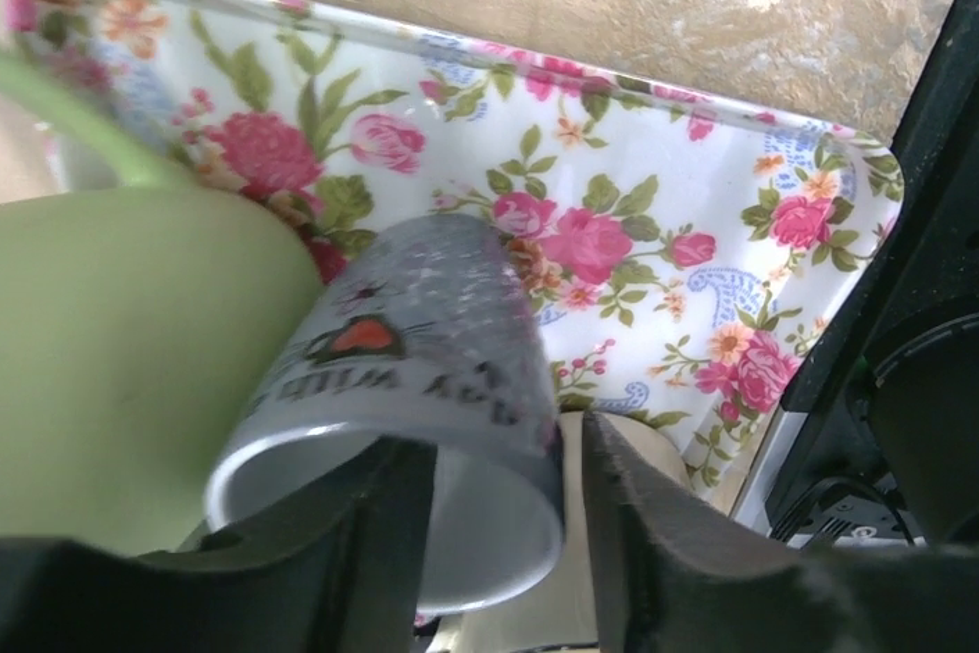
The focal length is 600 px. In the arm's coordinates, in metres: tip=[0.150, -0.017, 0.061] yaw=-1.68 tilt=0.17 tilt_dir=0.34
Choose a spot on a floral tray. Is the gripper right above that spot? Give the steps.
Floral tray: pixel (667, 252)
Where the gripper would land: (508, 422)
Offset right in the picture ~ 0.041 m
Offset up in the picture ~ 0.020 m
Picture right, in the arm's axes = (cos(yaw), sin(yaw)) = (cos(-1.68), sin(-1.68)) = (-0.109, -0.994)
Picture up, in the arm's axes = (-sin(yaw), cos(yaw)) = (0.994, -0.109)
Move = offset right * picture right + offset up * picture up = 0.041 * (-0.109, -0.994) + 0.020 * (0.994, -0.109) = (0.015, -0.043) m
Target = tip + move = (0.150, -0.017) + (0.015, -0.043) = (0.165, -0.060) m
Distance to move = sqrt(0.015**2 + (-0.043)**2) = 0.046 m
Lined up (within 0.02 m)? 0.046 >= 0.02, so no
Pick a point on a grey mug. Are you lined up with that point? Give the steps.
Grey mug: pixel (403, 341)
Where the gripper would land: (508, 422)
Offset right in the picture ~ -0.018 m
Offset up in the picture ~ 0.040 m
Picture right, in the arm's axes = (cos(yaw), sin(yaw)) = (cos(-1.68), sin(-1.68)) = (-0.109, -0.994)
Picture up, in the arm's axes = (-sin(yaw), cos(yaw)) = (0.994, -0.109)
Move = offset right * picture right + offset up * picture up = -0.018 * (-0.109, -0.994) + 0.040 * (0.994, -0.109) = (0.042, 0.014) m
Target = tip + move = (0.150, -0.017) + (0.042, 0.014) = (0.192, -0.003) m
Distance to move = sqrt(0.042**2 + 0.014**2) = 0.044 m
Lined up (within 0.02 m)? 0.044 >= 0.02, so no
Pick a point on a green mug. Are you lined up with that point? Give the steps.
Green mug: pixel (96, 348)
Where the gripper would land: (508, 422)
Offset right in the picture ~ -0.065 m
Offset up in the picture ~ 0.047 m
Picture right, in the arm's axes = (cos(yaw), sin(yaw)) = (cos(-1.68), sin(-1.68)) = (-0.109, -0.994)
Picture up, in the arm's axes = (-sin(yaw), cos(yaw)) = (0.994, -0.109)
Move = offset right * picture right + offset up * picture up = -0.065 * (-0.109, -0.994) + 0.047 * (0.994, -0.109) = (0.054, 0.059) m
Target = tip + move = (0.150, -0.017) + (0.054, 0.059) = (0.204, 0.042) m
Distance to move = sqrt(0.054**2 + 0.059**2) = 0.080 m
Lined up (within 0.02 m)? 0.080 >= 0.02, so no
